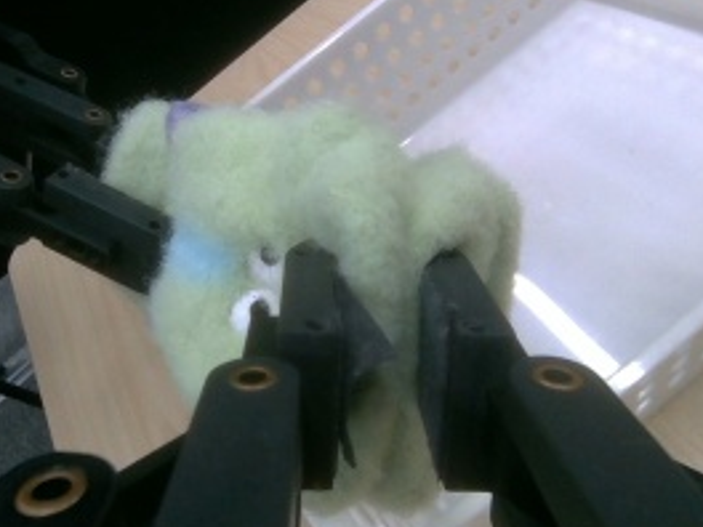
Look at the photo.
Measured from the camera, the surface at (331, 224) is 9 centimetres away.
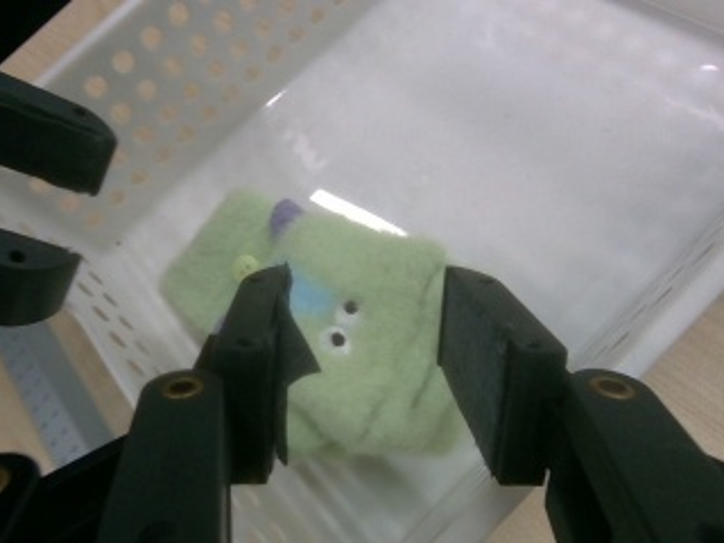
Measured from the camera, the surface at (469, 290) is 9 centimetres away.
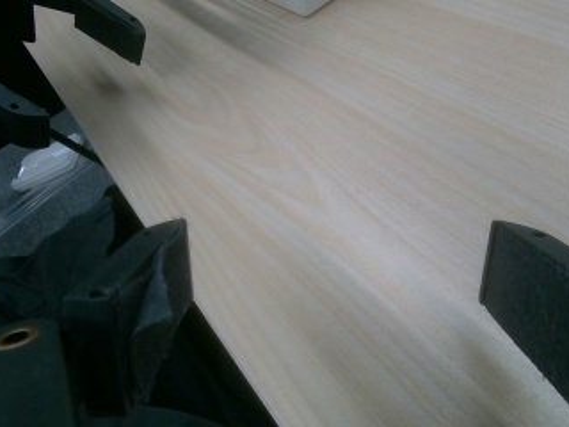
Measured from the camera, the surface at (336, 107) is 19 centimetres away.
